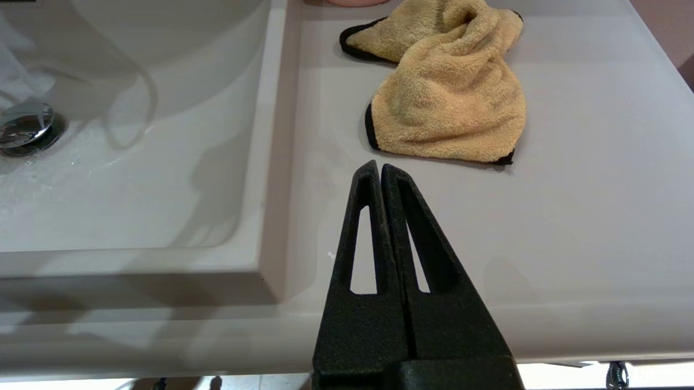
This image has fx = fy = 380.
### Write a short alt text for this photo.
A black gripper points toward a crumpled yellow cloth on a white counter beside a sink.

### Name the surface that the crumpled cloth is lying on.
The white countertop

### please estimate depth for the mustard-yellow towel at pixel (x=448, y=95)
Answer in millimeters.
300

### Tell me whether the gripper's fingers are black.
Yes, they are black

